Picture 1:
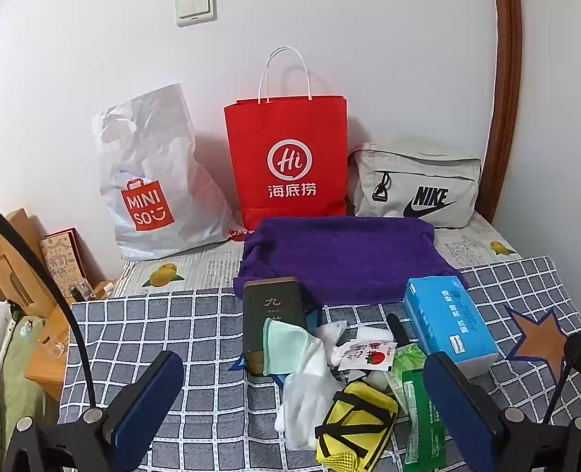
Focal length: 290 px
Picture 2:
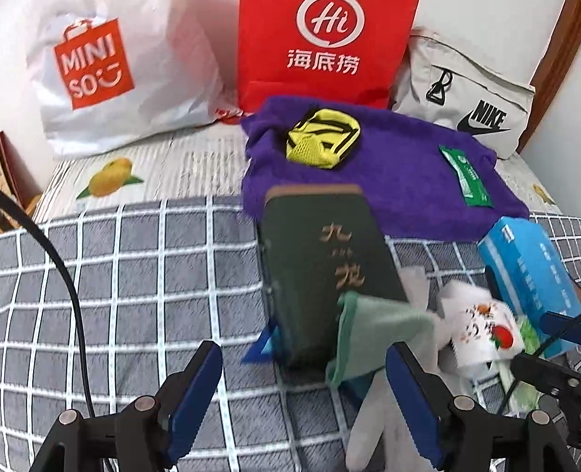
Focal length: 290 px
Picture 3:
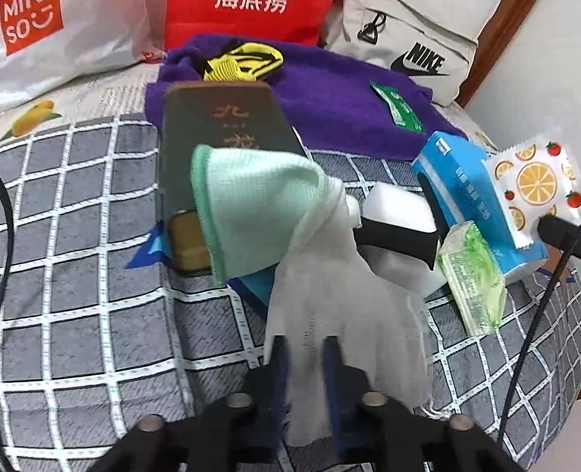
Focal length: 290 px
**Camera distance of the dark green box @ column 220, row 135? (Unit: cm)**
14.4 centimeters

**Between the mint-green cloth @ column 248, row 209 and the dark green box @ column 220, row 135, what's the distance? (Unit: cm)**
5.7 centimeters

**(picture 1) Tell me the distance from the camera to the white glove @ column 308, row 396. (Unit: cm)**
27.3 centimeters

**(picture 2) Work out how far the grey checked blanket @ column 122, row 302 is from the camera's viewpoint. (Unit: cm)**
19.8 centimeters

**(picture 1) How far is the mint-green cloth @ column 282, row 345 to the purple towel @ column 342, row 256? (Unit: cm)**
27.2 centimeters

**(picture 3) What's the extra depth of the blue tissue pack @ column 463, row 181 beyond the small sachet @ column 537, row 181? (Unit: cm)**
9.8 centimeters

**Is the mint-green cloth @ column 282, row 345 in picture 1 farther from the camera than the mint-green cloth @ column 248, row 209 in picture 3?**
yes

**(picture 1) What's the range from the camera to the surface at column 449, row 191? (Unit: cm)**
57.4 centimeters

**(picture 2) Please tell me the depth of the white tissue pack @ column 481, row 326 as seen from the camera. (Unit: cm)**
17.4 centimeters

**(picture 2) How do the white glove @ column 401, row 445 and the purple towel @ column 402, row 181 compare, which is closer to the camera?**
the white glove

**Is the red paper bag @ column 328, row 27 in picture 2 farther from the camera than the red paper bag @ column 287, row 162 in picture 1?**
no

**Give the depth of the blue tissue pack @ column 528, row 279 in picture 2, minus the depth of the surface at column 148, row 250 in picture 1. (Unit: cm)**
-33.9 centimeters

